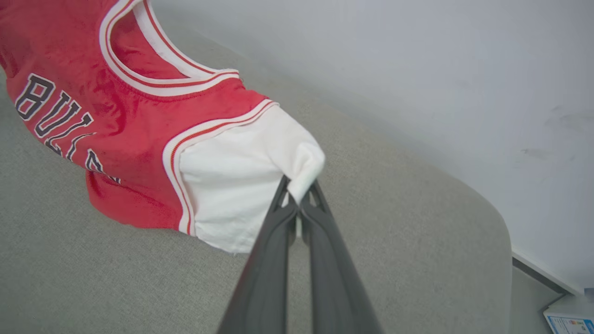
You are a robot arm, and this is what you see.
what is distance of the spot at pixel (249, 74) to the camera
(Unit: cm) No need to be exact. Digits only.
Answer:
44
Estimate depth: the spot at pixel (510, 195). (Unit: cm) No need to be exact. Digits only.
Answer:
57
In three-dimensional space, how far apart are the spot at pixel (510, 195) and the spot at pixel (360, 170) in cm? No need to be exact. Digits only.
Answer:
50
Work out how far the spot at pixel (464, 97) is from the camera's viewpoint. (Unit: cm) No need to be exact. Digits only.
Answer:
46
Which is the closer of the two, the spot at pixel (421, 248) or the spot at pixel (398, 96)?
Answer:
spot at pixel (421, 248)
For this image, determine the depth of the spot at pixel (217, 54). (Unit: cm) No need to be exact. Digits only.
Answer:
45
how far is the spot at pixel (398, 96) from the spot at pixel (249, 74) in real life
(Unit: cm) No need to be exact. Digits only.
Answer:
34
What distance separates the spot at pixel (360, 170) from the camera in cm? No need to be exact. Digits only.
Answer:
37
